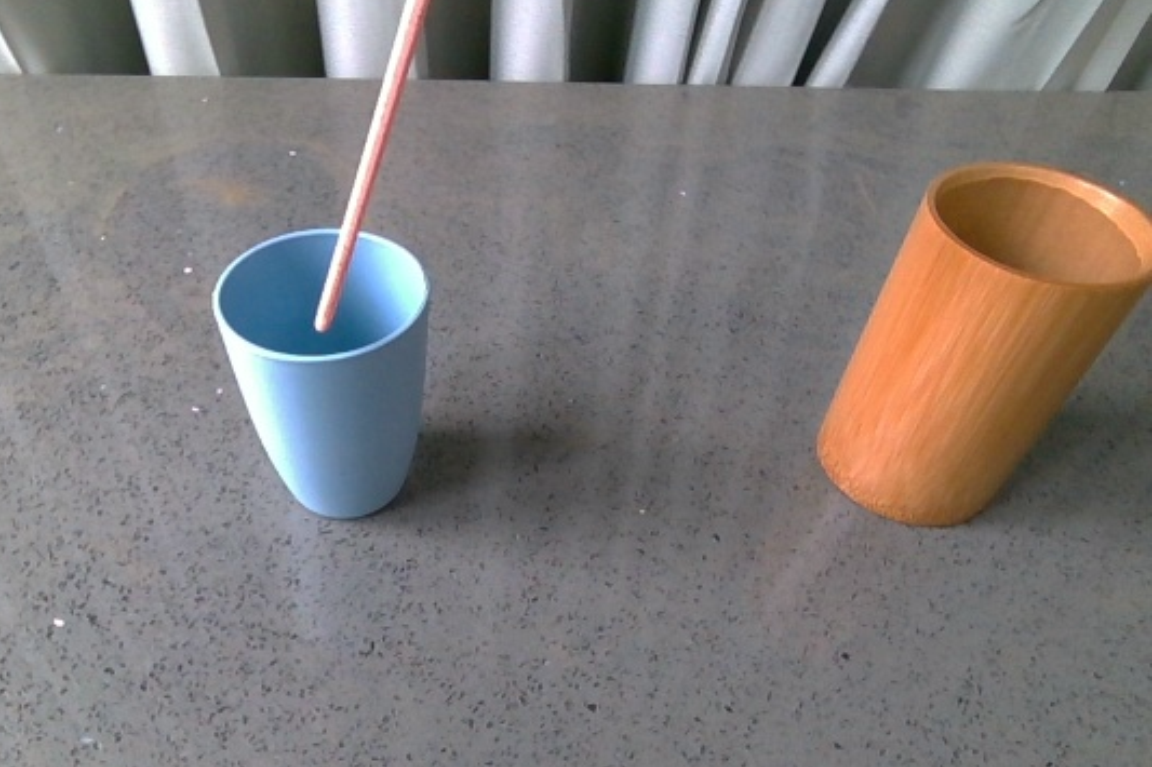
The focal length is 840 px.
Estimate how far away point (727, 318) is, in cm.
47.5
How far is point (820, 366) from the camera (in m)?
0.456
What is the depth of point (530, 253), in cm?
51.3
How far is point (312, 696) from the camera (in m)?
0.328
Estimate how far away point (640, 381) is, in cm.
44.4
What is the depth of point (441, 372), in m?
0.439
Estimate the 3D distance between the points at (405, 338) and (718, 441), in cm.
18.7
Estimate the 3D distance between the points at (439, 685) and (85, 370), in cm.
25.9
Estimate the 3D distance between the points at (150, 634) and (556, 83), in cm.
53.1
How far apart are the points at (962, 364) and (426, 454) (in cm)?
22.6
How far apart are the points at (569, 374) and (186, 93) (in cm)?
40.3
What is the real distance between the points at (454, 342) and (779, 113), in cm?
35.9
